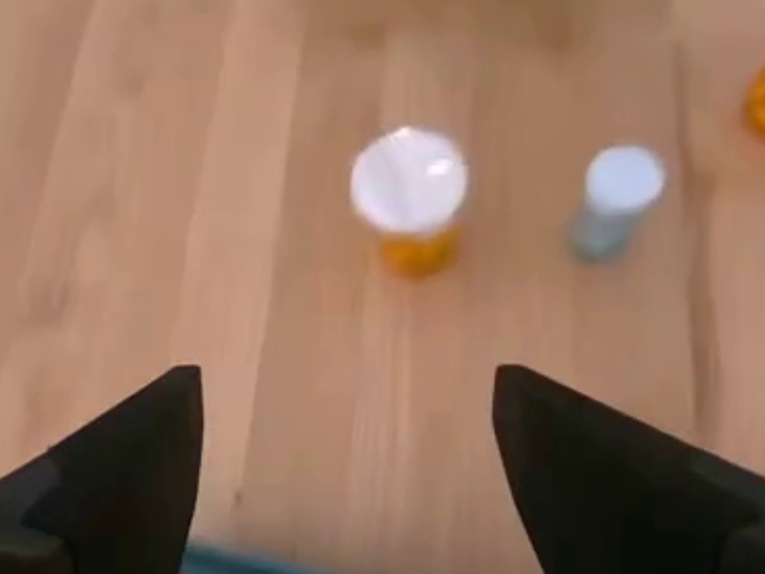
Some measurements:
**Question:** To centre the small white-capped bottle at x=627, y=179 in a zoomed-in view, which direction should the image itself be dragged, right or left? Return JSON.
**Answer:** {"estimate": "left"}

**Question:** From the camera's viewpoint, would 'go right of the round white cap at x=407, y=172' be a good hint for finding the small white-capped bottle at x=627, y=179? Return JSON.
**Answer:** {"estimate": "yes"}

